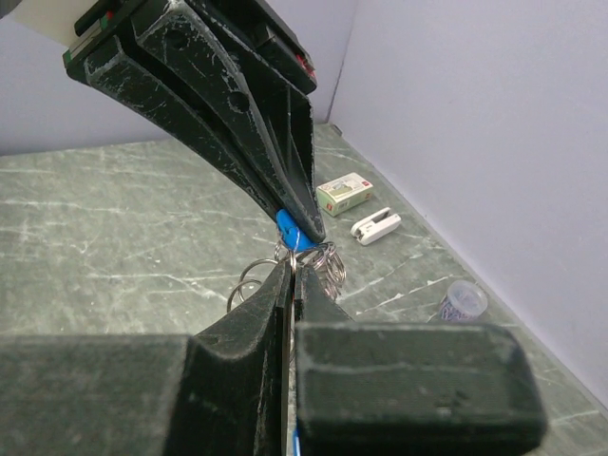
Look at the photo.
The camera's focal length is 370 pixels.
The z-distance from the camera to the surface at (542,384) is 54 cm.
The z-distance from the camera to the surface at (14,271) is 49 cm.
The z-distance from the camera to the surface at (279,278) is 12 cm.
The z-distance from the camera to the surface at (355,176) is 76 cm.
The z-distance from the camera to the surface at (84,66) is 14 cm.
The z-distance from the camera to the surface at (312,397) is 3 cm.
